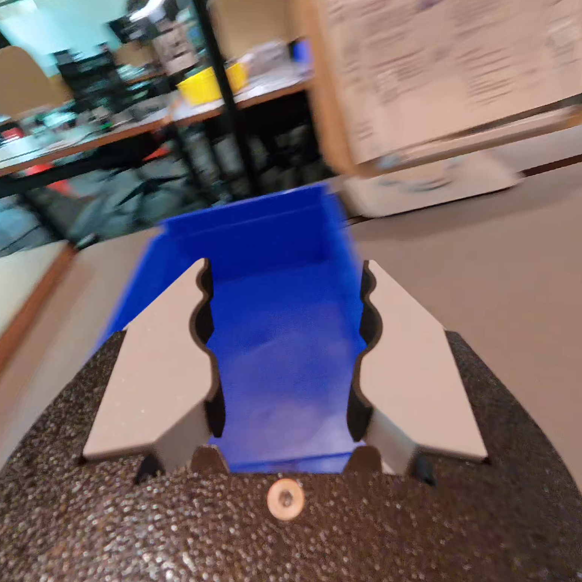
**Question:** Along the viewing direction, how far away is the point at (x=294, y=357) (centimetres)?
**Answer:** The point at (x=294, y=357) sits about 31.3 centimetres away.

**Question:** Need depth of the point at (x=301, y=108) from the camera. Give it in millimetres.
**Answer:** I'd estimate 1524 millimetres.

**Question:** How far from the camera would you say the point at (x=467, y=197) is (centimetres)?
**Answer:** Its depth is about 45.0 centimetres.

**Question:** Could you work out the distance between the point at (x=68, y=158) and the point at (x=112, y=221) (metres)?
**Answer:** Best guess: 0.933 metres.

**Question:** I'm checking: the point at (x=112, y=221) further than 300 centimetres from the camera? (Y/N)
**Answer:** N

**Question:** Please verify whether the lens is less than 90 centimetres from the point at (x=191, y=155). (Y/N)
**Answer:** N

